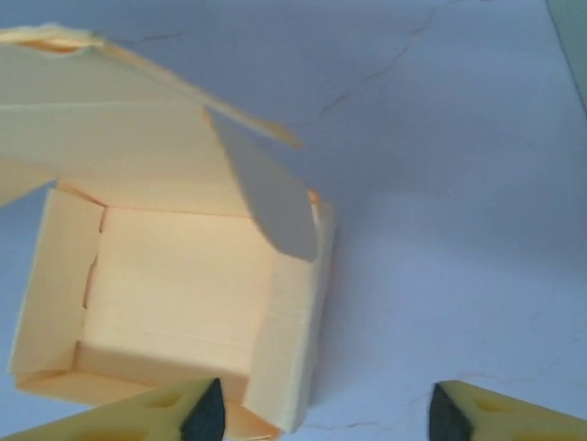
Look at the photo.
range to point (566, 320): 0.213 metres
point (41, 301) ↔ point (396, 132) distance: 0.214 metres
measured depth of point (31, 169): 0.228 metres
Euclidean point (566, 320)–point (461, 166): 0.093 metres
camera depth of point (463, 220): 0.236 metres
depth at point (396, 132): 0.257 metres
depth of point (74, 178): 0.233 metres
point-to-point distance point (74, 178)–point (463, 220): 0.197 metres
